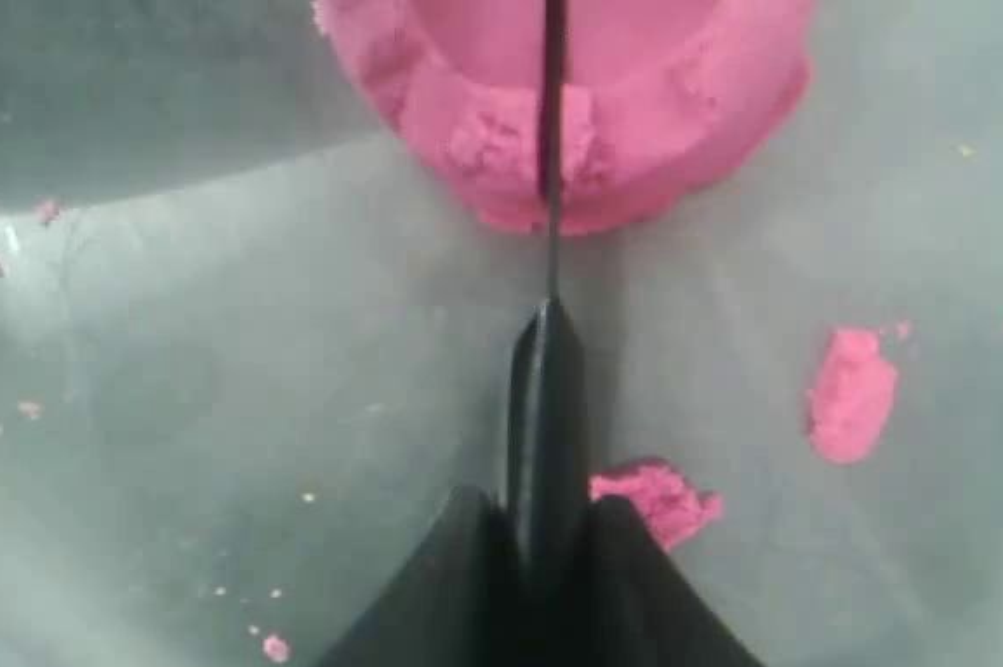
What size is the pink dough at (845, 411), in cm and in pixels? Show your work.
True size: about 2.1 cm
Opposite edges: (827, 457), (877, 337)
Size in pixels = sqrt((877 - 827)^2 + (457 - 337)^2) = 130 px
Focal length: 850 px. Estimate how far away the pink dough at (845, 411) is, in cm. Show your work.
Distance from the camera = focal length * true size / size in pixels = 850 * 2.1 / 130 = 13.7 cm
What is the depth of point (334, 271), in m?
0.135
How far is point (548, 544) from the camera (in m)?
0.111
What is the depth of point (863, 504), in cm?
13.8
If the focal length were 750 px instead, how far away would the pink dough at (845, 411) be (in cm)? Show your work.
Distance from the camera = focal length * true size / size in pixels = 750 * 2.1 / 130 = 12.1 cm
